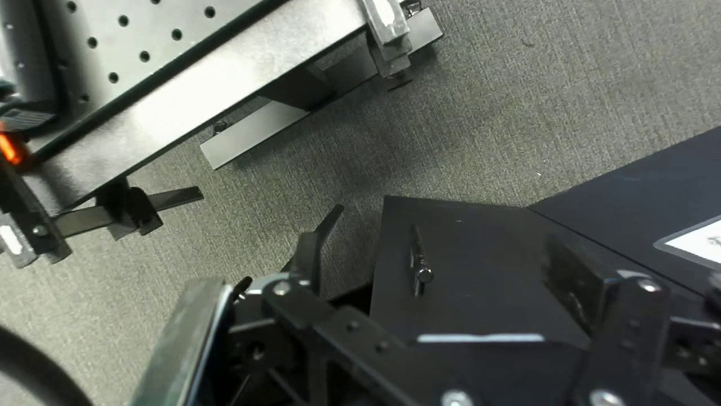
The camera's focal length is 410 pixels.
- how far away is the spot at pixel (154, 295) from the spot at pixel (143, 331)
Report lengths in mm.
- 117 mm
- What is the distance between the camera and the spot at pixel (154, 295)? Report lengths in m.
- Somewhere near 1.183 m.
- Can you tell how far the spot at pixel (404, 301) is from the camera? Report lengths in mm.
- Depth: 368 mm.
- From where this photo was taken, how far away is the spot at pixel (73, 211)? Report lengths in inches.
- About 12.8 in from the camera.
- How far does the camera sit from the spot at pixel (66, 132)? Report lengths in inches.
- It's 11.4 in away.
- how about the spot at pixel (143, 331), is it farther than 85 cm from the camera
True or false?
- true
